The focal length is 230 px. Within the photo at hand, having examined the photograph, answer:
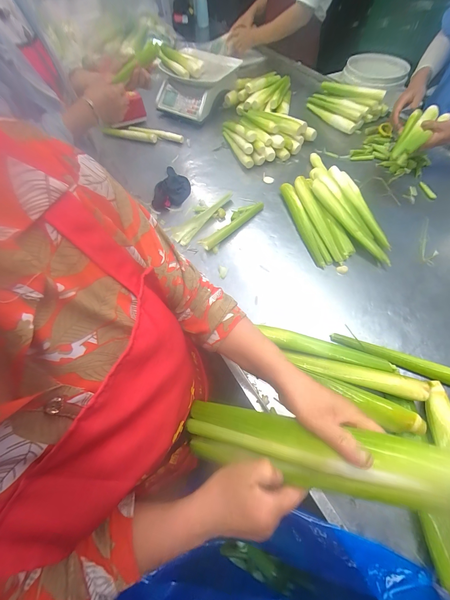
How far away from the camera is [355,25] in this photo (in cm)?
139.0

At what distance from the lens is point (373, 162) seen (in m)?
0.800

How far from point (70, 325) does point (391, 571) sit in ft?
1.771

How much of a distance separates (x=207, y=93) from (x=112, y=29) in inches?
24.81

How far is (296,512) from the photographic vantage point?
0.378 meters

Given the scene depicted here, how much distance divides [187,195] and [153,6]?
134.8 centimetres

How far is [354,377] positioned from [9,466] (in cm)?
49.9

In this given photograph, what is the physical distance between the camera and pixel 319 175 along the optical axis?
68.8 cm

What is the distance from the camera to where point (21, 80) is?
1.562ft

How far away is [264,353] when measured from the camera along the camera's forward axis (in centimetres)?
31.7

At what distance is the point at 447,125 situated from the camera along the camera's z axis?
64.6cm

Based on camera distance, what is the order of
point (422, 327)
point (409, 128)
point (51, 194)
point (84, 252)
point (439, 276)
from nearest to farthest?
point (51, 194) < point (84, 252) < point (422, 327) < point (439, 276) < point (409, 128)

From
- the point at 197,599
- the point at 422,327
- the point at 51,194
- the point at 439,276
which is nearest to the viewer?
the point at 51,194

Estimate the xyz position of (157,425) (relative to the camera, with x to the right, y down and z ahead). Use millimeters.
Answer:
(-73, 136, 253)

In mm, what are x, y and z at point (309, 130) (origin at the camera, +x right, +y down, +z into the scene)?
(298, -597, 826)

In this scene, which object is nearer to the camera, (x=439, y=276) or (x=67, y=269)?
(x=67, y=269)

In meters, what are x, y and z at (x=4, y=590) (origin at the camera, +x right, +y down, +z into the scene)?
(-0.181, 0.237, 0.191)

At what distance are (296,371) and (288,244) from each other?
44.5 cm

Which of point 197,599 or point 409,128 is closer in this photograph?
point 197,599

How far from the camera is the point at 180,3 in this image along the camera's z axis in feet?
3.840

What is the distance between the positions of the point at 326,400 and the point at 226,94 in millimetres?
1124

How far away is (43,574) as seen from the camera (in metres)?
0.223

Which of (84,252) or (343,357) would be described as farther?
(343,357)
